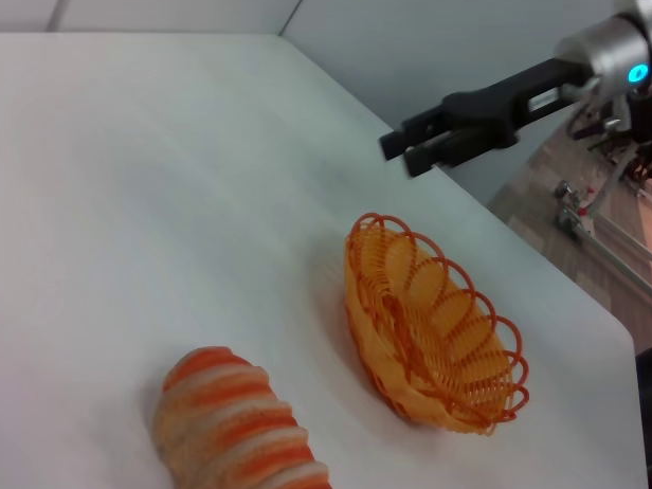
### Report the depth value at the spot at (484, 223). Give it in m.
Roughly 0.744 m.

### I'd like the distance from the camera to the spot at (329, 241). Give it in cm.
Roughly 50.1 cm from the viewpoint.

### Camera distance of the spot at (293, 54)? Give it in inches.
Looks like 31.4 in.

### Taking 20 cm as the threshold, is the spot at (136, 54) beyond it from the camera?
yes

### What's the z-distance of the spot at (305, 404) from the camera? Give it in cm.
That's 35.2 cm.

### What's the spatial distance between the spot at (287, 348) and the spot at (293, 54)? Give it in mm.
It comes to 512 mm.

